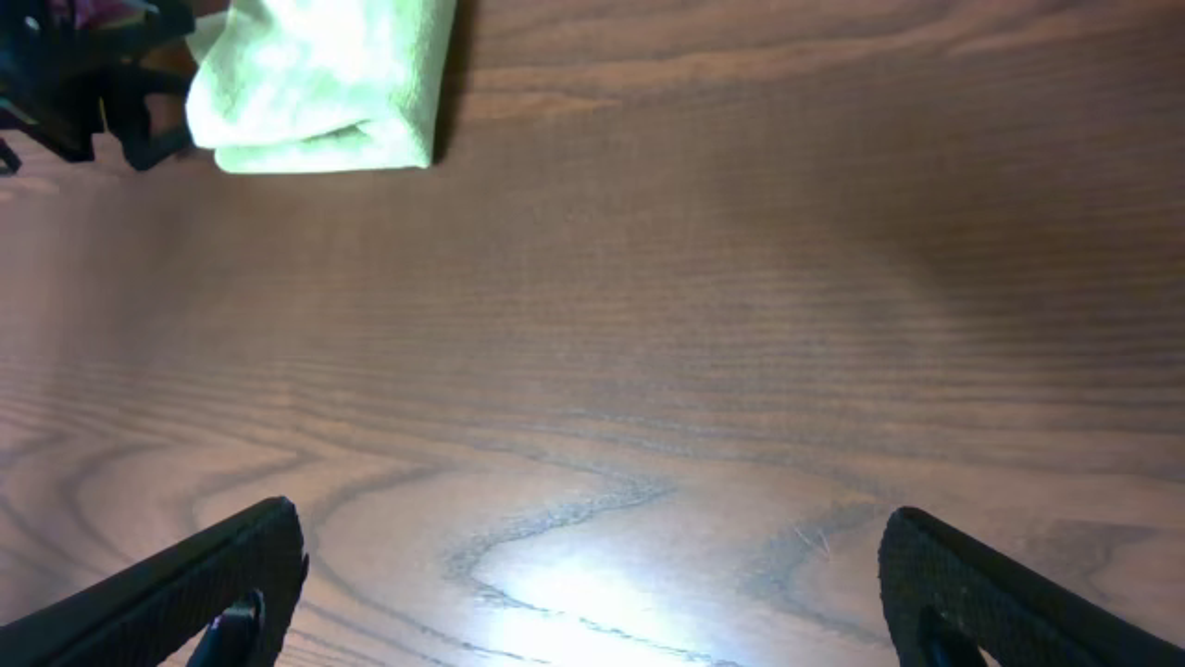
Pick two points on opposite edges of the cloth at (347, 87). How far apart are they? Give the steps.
Actual span ≈ 13.5 cm
Edges: (191, 87), (439, 87)
Span in the image = 439 - 191 = 248 px
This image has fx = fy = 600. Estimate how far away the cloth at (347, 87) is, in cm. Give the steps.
Depth = focal length × actual span / span in the image = 600 × 13.5 / 248 = 32.7 cm
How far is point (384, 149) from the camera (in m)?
0.319
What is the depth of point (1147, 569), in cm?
19.3
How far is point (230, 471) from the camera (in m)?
0.344
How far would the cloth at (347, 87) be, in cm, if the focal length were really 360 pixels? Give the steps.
Depth = focal length × actual span / span in the image = 360 × 13.5 / 248 = 19.6 cm
